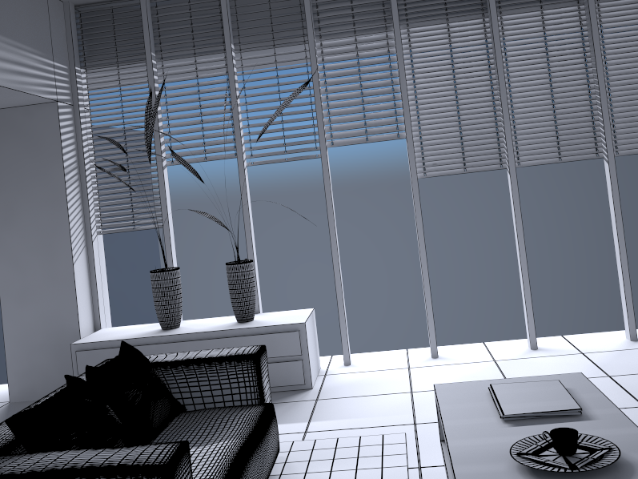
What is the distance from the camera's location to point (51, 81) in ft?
17.0

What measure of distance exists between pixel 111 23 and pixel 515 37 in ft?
10.5

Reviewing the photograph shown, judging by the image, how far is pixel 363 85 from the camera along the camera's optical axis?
5405 mm

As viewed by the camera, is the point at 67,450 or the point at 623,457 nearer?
the point at 623,457

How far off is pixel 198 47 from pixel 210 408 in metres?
3.06

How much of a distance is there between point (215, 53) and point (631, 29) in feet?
10.4

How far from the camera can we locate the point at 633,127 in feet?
17.2

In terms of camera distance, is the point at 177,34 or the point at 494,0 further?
the point at 177,34

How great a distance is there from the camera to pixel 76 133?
5529mm

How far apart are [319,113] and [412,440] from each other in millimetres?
2590

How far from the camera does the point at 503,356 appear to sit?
518 centimetres

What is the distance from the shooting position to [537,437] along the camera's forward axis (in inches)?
95.4

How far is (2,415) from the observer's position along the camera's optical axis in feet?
16.8

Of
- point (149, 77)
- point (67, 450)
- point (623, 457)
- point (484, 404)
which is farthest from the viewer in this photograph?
point (149, 77)

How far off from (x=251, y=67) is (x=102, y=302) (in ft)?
8.23

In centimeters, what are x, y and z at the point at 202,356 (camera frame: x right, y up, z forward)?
(-59, -59, 364)

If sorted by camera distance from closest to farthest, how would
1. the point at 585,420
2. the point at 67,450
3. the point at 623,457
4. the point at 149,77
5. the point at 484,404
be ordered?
the point at 623,457 → the point at 67,450 → the point at 585,420 → the point at 484,404 → the point at 149,77

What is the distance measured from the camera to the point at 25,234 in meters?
5.34

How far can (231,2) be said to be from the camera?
5.66 meters

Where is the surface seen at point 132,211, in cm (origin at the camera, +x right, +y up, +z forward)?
(-150, 23, 566)

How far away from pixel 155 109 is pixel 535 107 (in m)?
2.84

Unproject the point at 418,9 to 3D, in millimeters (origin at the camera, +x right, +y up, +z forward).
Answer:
(767, 1774, 5311)
